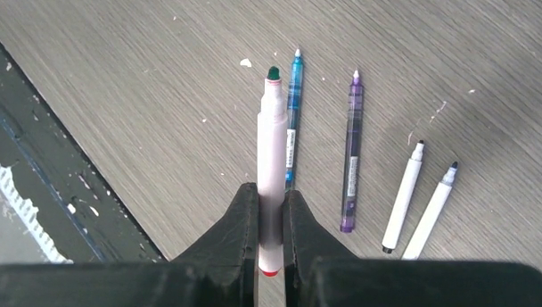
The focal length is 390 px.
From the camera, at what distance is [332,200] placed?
30.0cm

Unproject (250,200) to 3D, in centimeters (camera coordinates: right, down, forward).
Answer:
(-0.6, 1.5, 12.5)

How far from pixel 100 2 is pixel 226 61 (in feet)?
0.509

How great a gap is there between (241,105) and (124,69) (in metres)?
0.132

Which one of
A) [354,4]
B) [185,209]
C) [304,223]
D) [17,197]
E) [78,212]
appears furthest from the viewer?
[17,197]

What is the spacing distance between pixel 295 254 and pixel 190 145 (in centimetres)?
28.2

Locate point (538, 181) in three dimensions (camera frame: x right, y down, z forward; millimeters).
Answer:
(172, 18, 241)

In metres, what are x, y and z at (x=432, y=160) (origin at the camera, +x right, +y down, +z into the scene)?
(0.113, 0.005, 0.267)

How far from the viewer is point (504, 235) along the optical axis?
25.2cm

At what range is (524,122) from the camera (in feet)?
0.792

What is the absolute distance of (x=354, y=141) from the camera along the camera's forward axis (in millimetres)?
282

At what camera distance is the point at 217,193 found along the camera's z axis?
1.125ft

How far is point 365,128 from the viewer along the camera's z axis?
0.931 feet

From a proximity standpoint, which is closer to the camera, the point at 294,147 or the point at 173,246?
the point at 294,147

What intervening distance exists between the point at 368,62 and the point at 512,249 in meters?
0.160

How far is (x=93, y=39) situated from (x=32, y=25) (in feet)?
0.300

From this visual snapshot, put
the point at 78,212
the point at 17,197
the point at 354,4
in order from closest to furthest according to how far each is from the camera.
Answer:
the point at 354,4 < the point at 78,212 < the point at 17,197

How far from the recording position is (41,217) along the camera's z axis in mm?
436

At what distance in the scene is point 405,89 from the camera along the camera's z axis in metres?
0.270

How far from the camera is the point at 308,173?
306mm

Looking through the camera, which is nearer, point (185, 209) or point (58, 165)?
point (185, 209)

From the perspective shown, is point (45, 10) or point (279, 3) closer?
point (279, 3)

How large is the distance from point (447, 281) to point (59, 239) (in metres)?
0.473
